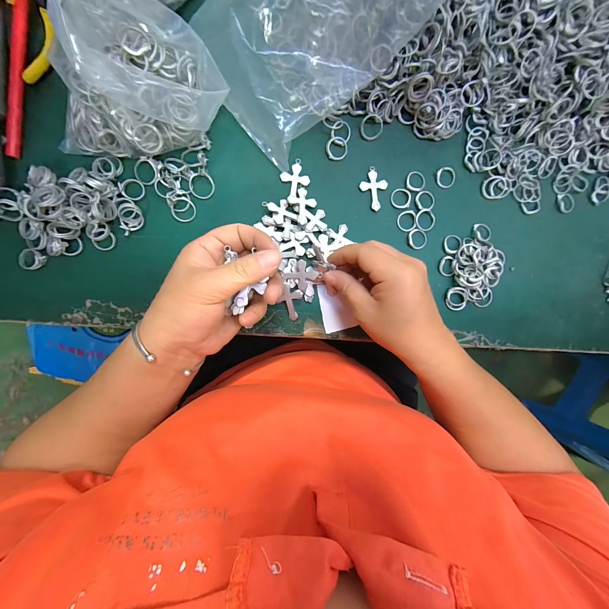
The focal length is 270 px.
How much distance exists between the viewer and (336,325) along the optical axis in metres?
0.283

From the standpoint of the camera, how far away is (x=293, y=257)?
0.272 metres

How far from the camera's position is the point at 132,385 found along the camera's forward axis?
19.6 centimetres

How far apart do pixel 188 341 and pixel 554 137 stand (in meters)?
0.415

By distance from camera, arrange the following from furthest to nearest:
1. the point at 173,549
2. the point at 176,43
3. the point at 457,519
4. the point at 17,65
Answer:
the point at 17,65, the point at 176,43, the point at 457,519, the point at 173,549

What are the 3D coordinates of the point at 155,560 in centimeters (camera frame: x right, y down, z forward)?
(-6.7, 11.5, 12.1)

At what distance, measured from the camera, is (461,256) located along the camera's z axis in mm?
291

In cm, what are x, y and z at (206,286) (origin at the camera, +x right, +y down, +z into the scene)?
(-6.5, -1.2, 17.9)

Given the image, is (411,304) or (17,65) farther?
(17,65)

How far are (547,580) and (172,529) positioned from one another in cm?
19.2

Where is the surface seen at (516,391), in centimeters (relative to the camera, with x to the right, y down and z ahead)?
(85.9, 35.2, 109.3)

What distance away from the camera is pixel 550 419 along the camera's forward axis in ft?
3.198

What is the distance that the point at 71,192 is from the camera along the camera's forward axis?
24.0 cm

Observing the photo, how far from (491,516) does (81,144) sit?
421 mm

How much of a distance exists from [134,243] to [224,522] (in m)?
0.243

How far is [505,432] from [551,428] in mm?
1094

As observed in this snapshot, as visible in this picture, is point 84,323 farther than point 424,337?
Yes

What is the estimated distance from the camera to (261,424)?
0.628 ft

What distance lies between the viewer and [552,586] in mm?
137

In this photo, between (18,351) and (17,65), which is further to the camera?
(18,351)

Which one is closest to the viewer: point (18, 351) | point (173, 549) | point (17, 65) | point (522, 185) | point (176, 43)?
point (173, 549)

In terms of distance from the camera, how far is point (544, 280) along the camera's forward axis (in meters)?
0.308

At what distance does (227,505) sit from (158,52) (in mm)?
315
